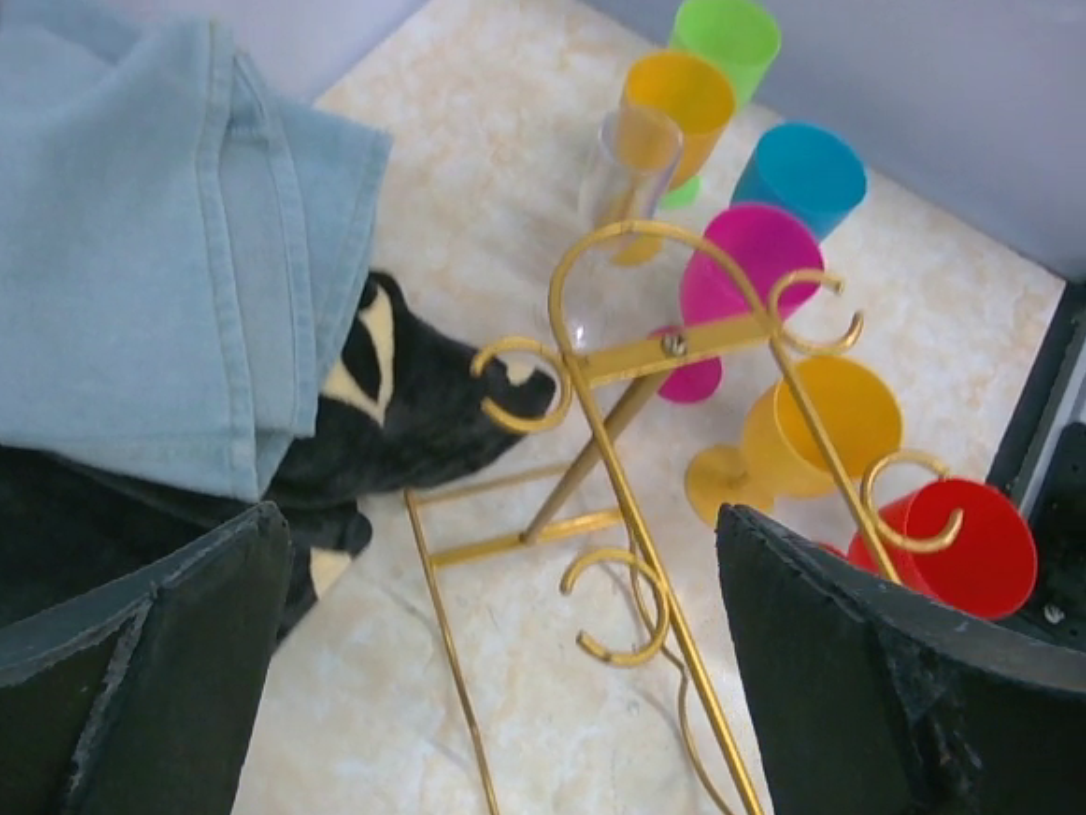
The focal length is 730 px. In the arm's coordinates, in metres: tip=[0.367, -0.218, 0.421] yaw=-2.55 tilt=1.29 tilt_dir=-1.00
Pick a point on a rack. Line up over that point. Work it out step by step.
Rack: at (642, 363)
Where the gripper would land: (477, 688)
Gap right in the picture: about 0.050 m
Gap up in the picture: about 0.080 m
Picture right, in the arm's axes = (cos(yaw), sin(yaw)) = (cos(-2.55), sin(-2.55)) = (-0.830, -0.558)
Picture up, in the arm's axes = (-sin(yaw), cos(yaw)) = (0.558, -0.830)
Move = gap right * picture right + gap up * picture up = 0.050 * (-0.830, -0.558) + 0.080 * (0.558, -0.830) = (0.003, -0.094) m
Target = tip + move = (0.367, -0.218) + (0.003, -0.094) = (0.370, -0.312) m
Length of the move = sqrt(0.003^2 + (-0.094)^2) = 0.094 m
Lined up already (within 0.02 m)? 0.094 >= 0.02, so no
